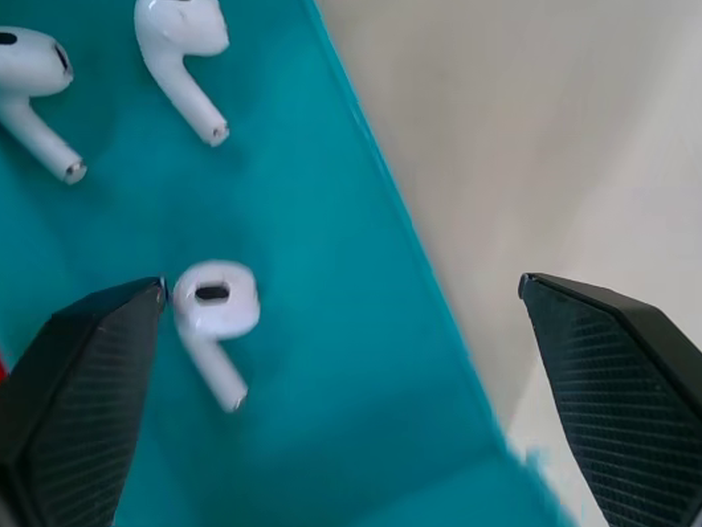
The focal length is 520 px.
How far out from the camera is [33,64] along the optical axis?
0.10 metres

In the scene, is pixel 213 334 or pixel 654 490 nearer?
pixel 654 490

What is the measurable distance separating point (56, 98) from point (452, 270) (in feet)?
0.34

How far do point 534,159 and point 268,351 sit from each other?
0.08m

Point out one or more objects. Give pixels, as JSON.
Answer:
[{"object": "teal tray", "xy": [327, 370]}]

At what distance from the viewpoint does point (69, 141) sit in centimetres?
11.9

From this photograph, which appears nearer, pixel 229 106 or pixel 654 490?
pixel 654 490

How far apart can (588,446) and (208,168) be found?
0.10 meters

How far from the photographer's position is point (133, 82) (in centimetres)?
12.0

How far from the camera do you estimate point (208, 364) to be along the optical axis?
0.12m

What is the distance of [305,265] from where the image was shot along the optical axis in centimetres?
13.0

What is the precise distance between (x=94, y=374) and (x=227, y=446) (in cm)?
6.8

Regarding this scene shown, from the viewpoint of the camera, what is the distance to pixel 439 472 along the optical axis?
0.453 feet

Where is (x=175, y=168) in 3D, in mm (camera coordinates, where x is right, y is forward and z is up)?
(-43, 124, 23)

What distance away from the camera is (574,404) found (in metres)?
0.09

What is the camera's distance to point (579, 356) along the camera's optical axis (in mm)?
85

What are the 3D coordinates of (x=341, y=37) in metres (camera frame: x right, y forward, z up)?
(-0.002, 0.124, 0.055)
